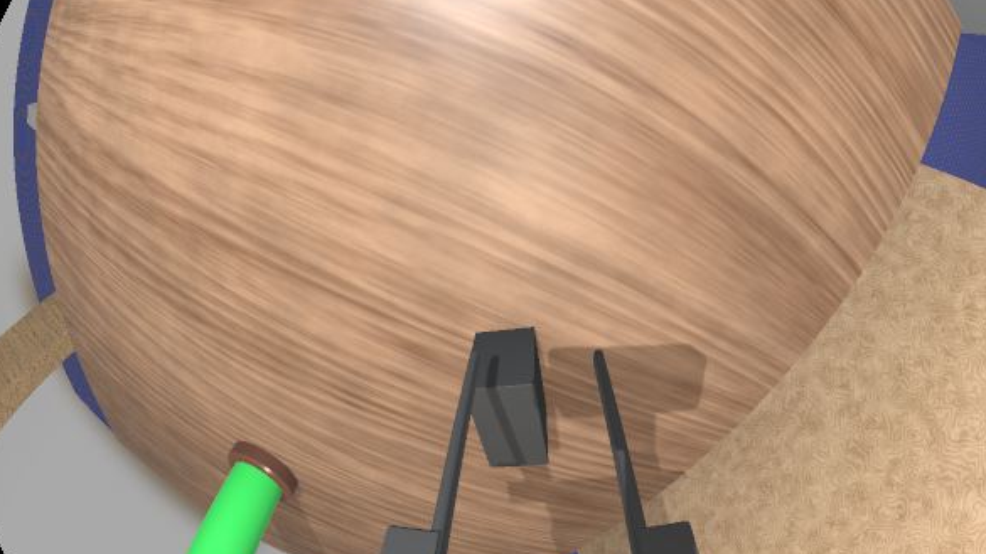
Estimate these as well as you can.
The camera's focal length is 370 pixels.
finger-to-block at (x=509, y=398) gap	3.2 centimeters
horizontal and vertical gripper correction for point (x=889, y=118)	Right 23.6 centimeters, up 13.4 centimeters
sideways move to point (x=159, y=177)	Left 27.4 centimeters
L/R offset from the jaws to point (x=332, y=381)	Left 14.8 centimeters
